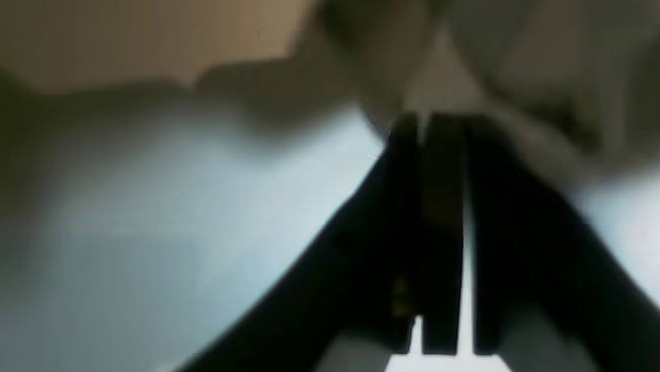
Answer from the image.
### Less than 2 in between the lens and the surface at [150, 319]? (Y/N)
N

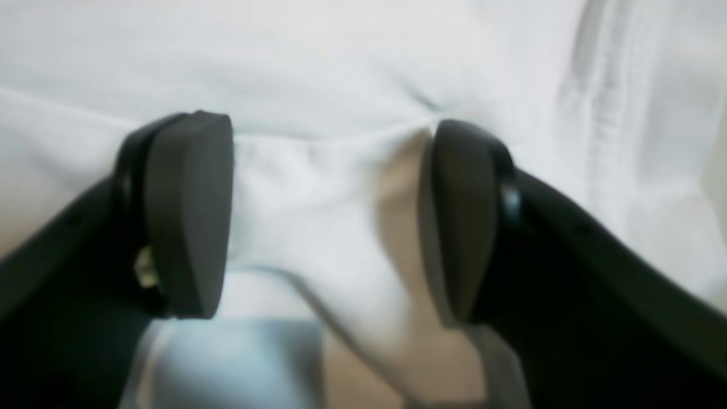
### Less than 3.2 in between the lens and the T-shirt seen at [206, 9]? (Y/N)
N

